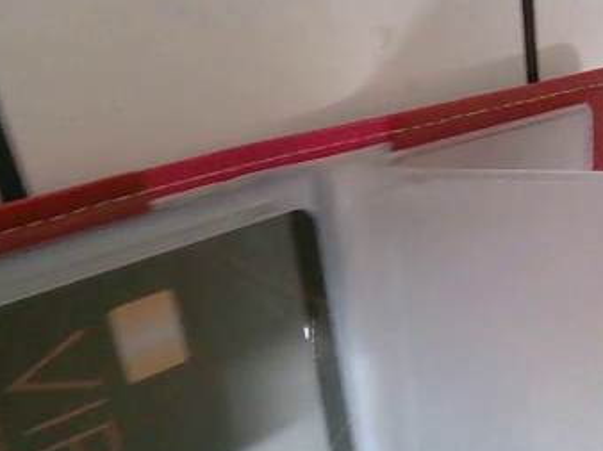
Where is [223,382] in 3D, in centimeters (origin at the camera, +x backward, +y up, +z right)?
(-10.3, -2.3, -1.1)

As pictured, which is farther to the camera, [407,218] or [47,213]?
[407,218]

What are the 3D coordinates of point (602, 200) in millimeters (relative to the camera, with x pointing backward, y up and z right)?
(-95, 3, 41)

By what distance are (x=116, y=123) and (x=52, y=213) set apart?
1.6 centimetres

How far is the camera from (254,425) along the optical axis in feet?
0.351

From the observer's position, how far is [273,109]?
0.113 m

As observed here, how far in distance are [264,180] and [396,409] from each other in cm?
4.8

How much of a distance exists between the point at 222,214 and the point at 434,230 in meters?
0.035

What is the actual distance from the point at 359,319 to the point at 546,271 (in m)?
0.032

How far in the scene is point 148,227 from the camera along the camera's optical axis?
97mm

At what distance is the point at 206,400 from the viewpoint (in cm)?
10.2

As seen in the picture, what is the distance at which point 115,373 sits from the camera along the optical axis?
9.4 cm

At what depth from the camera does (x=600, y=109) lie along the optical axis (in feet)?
0.471

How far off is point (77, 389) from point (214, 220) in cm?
2.9

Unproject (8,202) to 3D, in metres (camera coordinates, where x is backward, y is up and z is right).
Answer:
(-0.095, 0.003, -0.038)

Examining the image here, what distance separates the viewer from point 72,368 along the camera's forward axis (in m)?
0.092

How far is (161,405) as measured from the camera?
98 millimetres

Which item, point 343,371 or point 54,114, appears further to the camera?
point 343,371

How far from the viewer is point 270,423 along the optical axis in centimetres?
10.9

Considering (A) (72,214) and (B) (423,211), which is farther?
(B) (423,211)

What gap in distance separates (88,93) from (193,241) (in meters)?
0.024
